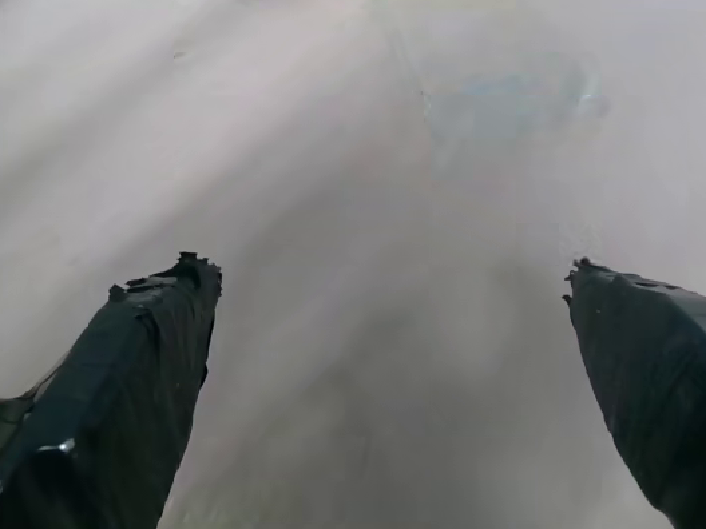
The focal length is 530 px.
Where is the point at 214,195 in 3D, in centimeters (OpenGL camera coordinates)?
(-4.5, 2.2, -17.0)

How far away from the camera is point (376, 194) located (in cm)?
16.1

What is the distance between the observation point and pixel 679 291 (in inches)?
3.04

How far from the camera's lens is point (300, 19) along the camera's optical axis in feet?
0.741

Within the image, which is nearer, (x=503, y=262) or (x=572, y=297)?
(x=572, y=297)

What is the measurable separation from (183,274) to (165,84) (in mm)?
147

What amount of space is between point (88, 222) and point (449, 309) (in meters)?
0.124

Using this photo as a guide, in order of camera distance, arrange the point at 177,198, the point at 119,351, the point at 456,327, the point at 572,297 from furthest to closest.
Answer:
the point at 177,198, the point at 456,327, the point at 572,297, the point at 119,351

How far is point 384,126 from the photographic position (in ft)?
0.585

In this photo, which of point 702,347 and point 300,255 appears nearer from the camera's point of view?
point 702,347

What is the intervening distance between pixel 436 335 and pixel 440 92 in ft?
0.304

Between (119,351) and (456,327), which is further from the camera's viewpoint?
(456,327)

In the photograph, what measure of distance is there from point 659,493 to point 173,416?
0.068 meters

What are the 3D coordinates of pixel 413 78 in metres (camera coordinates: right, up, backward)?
(0.022, 0.067, -0.188)

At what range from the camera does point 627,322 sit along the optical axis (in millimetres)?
83

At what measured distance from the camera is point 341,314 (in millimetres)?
138

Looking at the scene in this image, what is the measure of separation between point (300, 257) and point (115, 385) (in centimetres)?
9.2

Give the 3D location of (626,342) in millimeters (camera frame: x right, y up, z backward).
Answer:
(42, -12, -83)

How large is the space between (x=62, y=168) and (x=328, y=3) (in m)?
0.131

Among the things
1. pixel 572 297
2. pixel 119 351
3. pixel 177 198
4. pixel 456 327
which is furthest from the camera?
pixel 177 198

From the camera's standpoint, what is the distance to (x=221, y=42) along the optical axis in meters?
0.227

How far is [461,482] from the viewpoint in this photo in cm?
11.0

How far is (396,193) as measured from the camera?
0.524 ft
